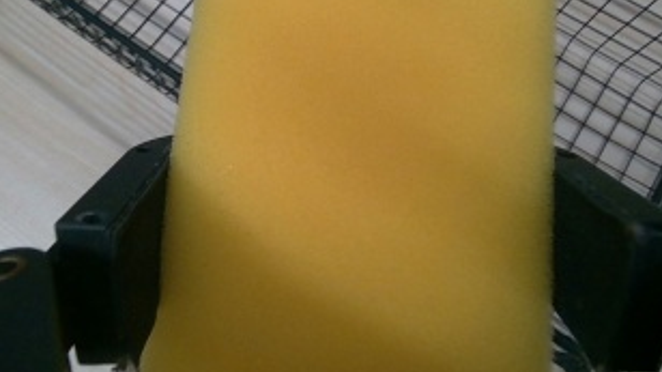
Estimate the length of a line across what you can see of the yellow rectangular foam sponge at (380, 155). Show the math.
Physical size: about 6.7 cm
Opposite edges: (173, 153), (554, 158)
Size in pixels = sqrt((554 - 173)^2 + (158 - 153)^2) = 381 px
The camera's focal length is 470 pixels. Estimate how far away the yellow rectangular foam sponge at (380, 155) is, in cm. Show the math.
Distance from the camera = focal length * physical size / size in pixels = 470 * 6.7 / 381 = 8.3 cm
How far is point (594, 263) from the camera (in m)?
0.07
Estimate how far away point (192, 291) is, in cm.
8.0
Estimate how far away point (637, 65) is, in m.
0.24
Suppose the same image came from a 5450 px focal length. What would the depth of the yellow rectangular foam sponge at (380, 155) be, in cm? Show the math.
Distance from the camera = focal length * physical size / size in pixels = 5450 * 6.7 / 381 = 95.8 cm
